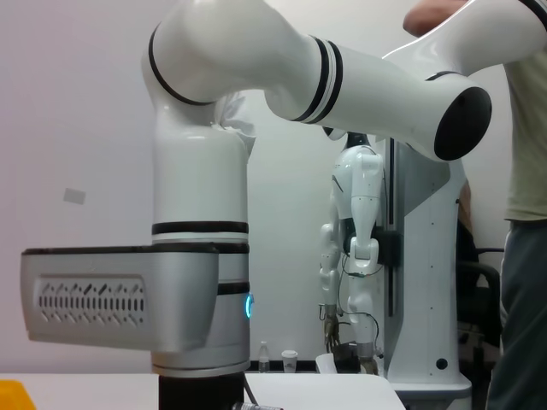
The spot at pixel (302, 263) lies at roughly 2.9 m from the camera.
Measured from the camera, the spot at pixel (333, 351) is 2.1 m away.
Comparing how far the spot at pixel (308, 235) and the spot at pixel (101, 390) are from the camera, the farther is the spot at pixel (308, 235).
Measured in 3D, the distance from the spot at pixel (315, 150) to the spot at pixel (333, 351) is 1.1 m.
